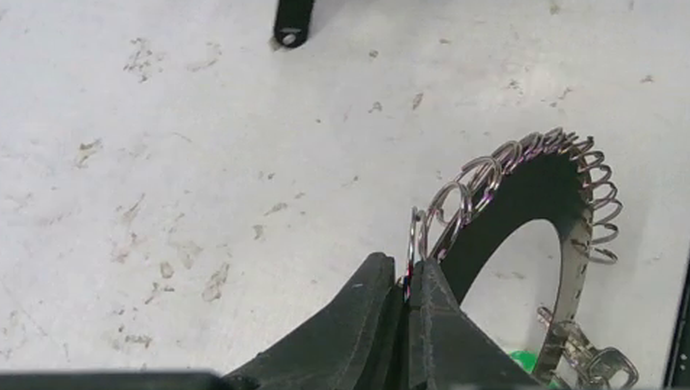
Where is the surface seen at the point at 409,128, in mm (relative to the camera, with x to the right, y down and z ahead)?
(37, -37, 348)

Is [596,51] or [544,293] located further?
[596,51]

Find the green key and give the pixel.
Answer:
(522, 357)

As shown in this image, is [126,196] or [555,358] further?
[126,196]

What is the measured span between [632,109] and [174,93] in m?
0.27

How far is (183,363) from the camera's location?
1.092 feet

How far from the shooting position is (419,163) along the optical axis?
0.34 metres

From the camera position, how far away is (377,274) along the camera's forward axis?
4.94 inches

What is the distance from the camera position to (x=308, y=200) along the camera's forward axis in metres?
0.35

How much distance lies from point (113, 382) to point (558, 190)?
0.18 metres

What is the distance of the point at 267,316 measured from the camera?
32.8cm

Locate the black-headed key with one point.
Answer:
(293, 6)

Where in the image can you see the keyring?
(522, 151)

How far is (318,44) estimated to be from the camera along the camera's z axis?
391 mm

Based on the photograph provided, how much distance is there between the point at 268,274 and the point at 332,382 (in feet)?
0.87

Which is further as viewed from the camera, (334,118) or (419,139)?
(334,118)

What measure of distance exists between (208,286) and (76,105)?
0.17m

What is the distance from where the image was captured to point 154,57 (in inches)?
16.83

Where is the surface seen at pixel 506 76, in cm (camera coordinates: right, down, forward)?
(9.1, -6.6, 34.2)

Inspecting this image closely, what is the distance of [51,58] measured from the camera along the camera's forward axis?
456 mm
